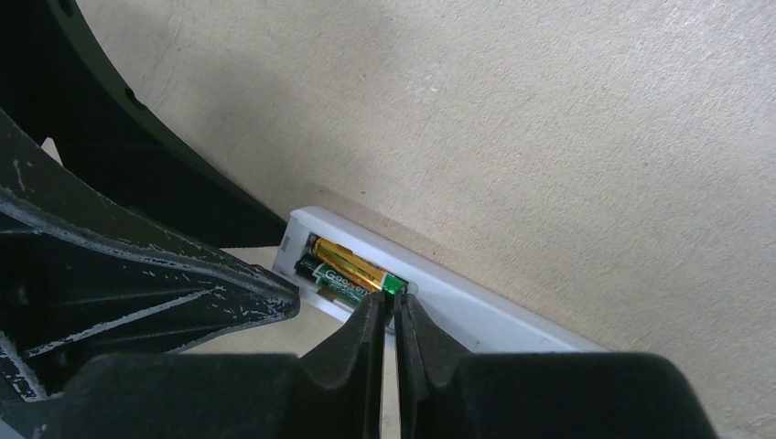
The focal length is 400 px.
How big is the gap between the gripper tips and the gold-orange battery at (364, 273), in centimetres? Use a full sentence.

Right now, the gold-orange battery at (364, 273) is 1.6 cm from the gripper tips.

